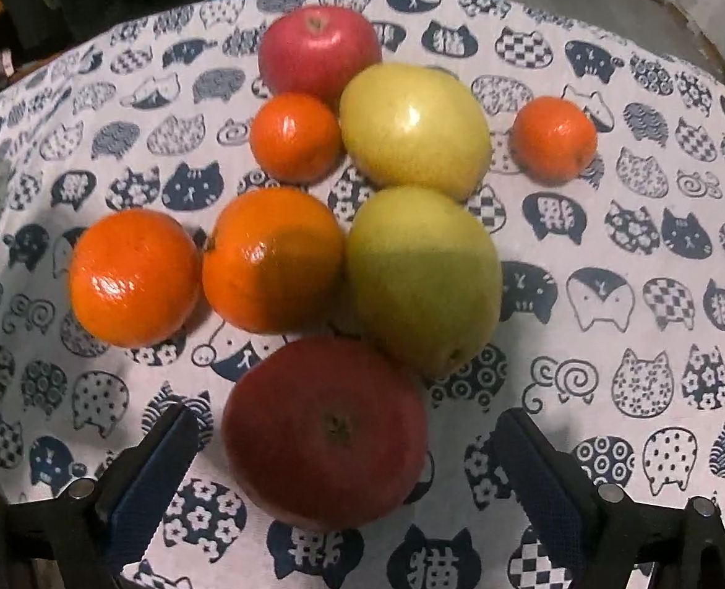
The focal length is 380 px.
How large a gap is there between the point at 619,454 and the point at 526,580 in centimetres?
7.5

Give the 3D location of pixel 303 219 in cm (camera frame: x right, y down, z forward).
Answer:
(-2.2, -2.8, 13.8)

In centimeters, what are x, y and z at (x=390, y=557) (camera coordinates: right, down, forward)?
(1.2, 10.4, 12.6)

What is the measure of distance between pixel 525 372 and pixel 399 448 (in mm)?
85

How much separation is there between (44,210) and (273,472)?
23.9 centimetres

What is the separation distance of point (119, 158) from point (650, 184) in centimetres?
35.1

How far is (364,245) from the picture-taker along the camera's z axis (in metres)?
0.137

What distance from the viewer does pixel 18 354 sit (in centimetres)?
16.4

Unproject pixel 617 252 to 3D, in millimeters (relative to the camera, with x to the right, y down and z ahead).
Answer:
(143, -24, 178)

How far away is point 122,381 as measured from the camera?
0.552 feet

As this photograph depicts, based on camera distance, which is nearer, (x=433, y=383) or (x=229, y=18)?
(x=433, y=383)

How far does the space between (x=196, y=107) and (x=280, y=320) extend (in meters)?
0.181

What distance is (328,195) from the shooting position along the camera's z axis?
0.202 meters

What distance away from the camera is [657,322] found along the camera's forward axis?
16.1cm

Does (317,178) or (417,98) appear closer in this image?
(417,98)

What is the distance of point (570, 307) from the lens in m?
0.172

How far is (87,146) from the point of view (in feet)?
0.682

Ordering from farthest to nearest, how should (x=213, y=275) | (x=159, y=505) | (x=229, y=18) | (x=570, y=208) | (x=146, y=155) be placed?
(x=229, y=18) → (x=146, y=155) → (x=570, y=208) → (x=213, y=275) → (x=159, y=505)

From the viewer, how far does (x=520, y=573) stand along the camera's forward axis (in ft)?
0.390

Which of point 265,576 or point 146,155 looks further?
point 146,155

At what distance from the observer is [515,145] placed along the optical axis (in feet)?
0.610

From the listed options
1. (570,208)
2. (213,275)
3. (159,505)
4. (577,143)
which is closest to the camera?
(159,505)

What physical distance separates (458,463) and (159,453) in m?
0.119
